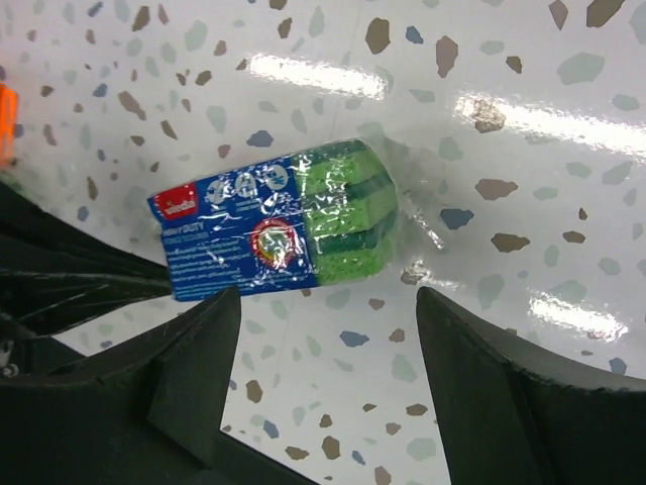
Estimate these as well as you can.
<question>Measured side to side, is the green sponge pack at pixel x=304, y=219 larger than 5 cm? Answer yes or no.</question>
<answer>yes</answer>
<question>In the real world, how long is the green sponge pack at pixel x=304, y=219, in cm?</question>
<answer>12.8</answer>
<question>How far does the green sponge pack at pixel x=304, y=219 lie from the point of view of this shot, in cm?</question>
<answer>18.2</answer>
